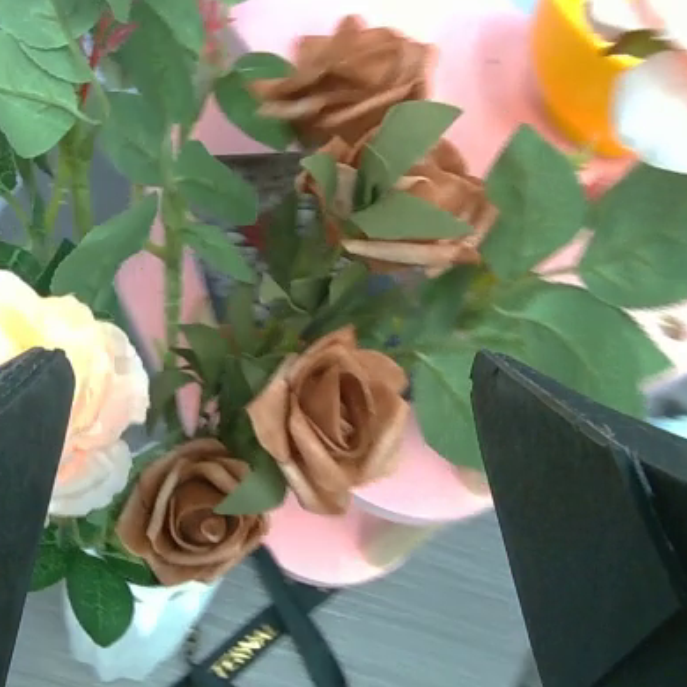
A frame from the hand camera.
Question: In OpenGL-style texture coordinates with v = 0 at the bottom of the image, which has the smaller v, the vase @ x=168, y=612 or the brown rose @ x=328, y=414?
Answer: the vase

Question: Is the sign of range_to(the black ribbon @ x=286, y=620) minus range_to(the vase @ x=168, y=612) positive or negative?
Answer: positive

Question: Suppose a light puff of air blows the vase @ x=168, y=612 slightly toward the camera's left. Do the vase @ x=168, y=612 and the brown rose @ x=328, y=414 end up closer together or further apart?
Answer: further apart

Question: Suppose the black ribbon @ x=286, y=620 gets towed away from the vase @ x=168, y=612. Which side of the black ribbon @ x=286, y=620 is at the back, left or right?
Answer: left

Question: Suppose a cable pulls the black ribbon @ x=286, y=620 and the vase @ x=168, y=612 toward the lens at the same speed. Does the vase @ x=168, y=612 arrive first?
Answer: yes

